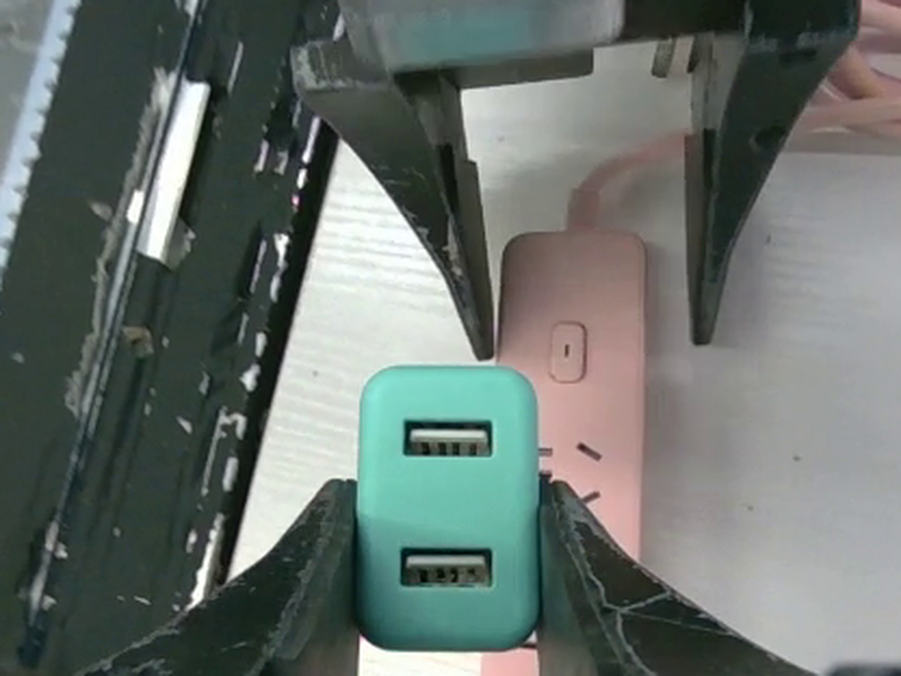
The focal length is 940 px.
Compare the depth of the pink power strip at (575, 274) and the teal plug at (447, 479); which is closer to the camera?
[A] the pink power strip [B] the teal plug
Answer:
B
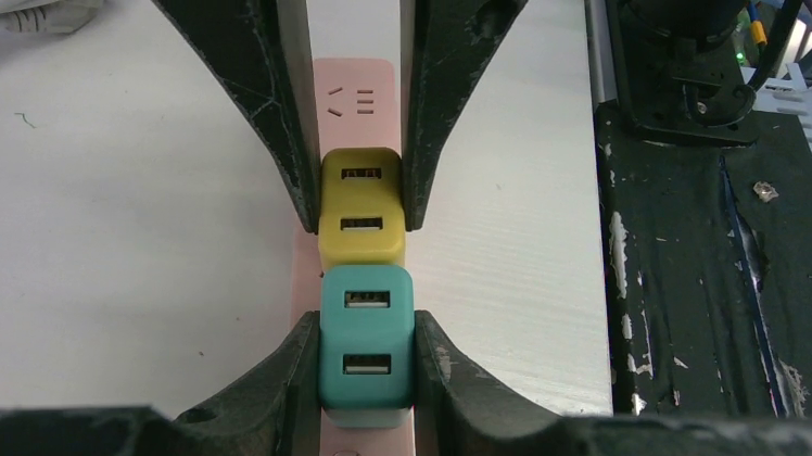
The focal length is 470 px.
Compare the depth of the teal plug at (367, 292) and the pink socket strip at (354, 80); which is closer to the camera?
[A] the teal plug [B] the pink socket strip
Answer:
A
